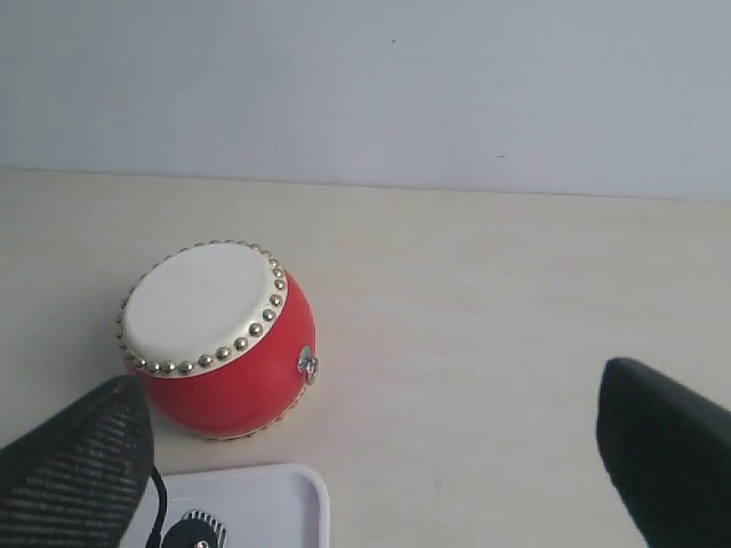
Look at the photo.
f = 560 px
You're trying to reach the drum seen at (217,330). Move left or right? My answer: left.
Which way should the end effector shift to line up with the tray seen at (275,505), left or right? Left, I think.
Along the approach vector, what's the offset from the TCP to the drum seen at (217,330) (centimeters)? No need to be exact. Close to 23 cm.
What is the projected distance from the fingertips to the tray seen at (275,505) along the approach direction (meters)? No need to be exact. Approx. 0.21 m.
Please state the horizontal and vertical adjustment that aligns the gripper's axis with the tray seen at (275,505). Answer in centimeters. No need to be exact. It's 6 cm left and 23 cm down in the gripper's frame.
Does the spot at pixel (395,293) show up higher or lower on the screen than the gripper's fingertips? The spot at pixel (395,293) is higher in the frame.
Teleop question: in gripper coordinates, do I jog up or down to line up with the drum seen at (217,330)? It's down.
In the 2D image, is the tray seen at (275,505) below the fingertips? Yes.
